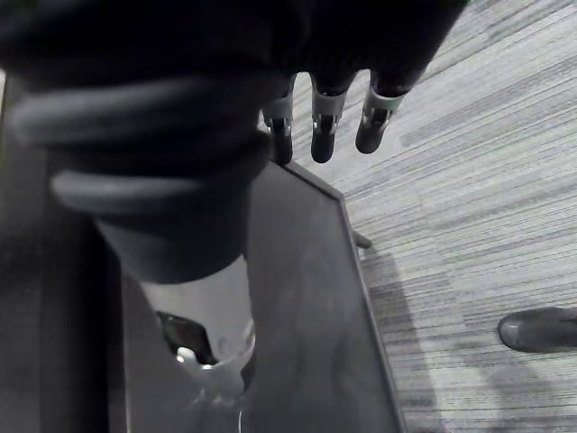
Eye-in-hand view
[request] How far away does the surface at (490,83) sit from the point where this was shot? Reply in plain English.
[reply] Roughly 58.3 cm.
[request] For the log: distance between the surface at (490,83) and the surface at (544,215)? Reply in plain English.
[reply] About 30.8 cm, straight-line.
[request] What's the camera's distance to the surface at (557,404)? Reply in plain English.
[reply] About 41.5 cm.
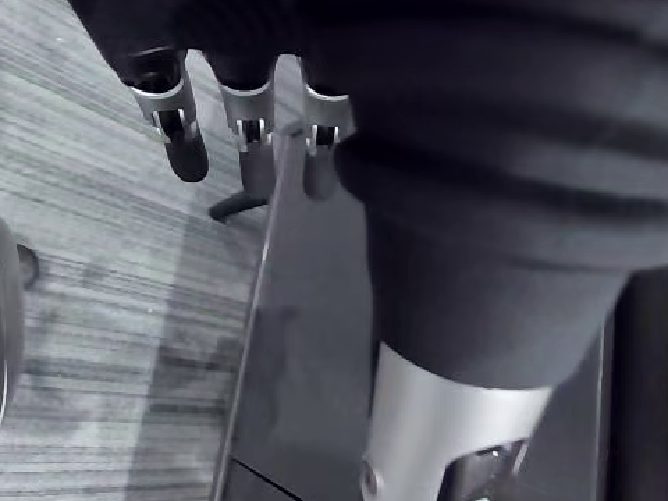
[request] How far away does the surface at (114,344) sit from the point where this was shot? Reply in plain English.
[reply] Roughly 56.9 cm.
[request] For the log: distance between the surface at (444,351) and the surface at (120,226)? Reply in plain English.
[reply] About 59.5 cm, straight-line.
[request] What's the camera's distance to the surface at (120,226)? Reply in plain English.
[reply] About 57.7 cm.
